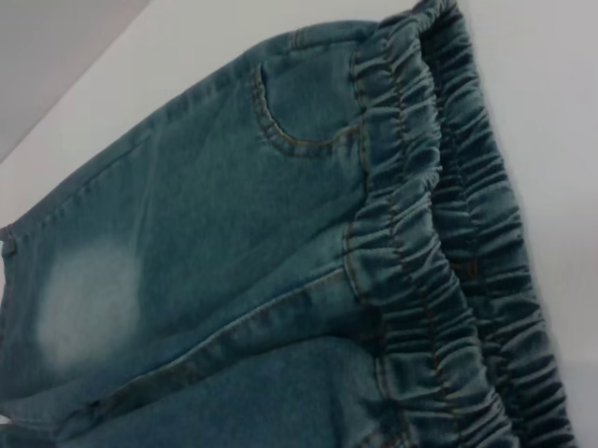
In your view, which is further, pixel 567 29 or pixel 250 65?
pixel 250 65

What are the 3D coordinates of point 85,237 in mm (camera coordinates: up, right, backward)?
(-11, -190, -495)

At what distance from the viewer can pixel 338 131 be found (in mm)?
307

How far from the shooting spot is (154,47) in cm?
47.5

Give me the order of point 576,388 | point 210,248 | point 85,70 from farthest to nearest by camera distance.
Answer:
point 85,70
point 210,248
point 576,388

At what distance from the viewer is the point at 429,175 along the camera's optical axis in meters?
0.252

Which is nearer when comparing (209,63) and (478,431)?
(478,431)

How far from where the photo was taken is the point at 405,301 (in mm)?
248

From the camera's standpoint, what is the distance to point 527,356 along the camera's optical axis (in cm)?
23.0

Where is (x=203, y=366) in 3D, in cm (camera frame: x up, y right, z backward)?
(-8.0, -5.7, -32.2)

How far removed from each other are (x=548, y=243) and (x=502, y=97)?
0.071 meters

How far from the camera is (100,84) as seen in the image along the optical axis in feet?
1.736

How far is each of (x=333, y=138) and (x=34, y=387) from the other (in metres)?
0.381

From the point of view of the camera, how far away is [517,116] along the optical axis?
0.256 meters

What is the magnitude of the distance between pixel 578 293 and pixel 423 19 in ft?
0.462

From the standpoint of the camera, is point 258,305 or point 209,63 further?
point 209,63

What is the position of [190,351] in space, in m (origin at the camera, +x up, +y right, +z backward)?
(-0.072, -0.065, -0.325)

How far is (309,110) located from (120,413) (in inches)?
9.08

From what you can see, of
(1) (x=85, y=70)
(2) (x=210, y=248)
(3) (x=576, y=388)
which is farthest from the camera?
(1) (x=85, y=70)

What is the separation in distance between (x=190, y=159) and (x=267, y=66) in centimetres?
9.1

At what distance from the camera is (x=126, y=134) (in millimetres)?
472

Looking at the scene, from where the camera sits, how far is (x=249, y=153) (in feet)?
1.185

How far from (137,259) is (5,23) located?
0.795ft
